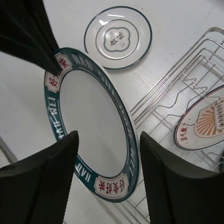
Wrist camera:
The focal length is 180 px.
forward distance from the fingertips along the gripper's pointing direction to the orange plate @ (219, 114)	134 millimetres.
hand lateral shift for the orange plate @ (219, 114)	Right 197 millimetres.
